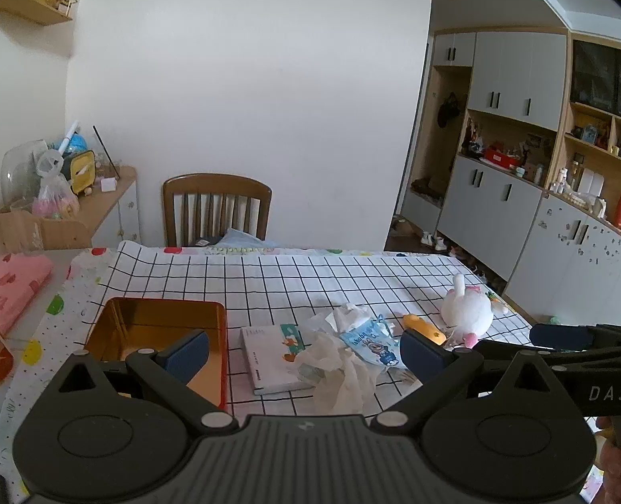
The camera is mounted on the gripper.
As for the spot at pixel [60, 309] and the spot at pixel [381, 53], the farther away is the spot at pixel [381, 53].
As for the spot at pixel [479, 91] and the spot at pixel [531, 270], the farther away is the spot at pixel [479, 91].
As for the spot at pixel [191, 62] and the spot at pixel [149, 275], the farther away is the spot at pixel [191, 62].
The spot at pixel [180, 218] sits 1208 millimeters from the camera.
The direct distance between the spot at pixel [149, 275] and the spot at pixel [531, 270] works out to 2355 millimeters.
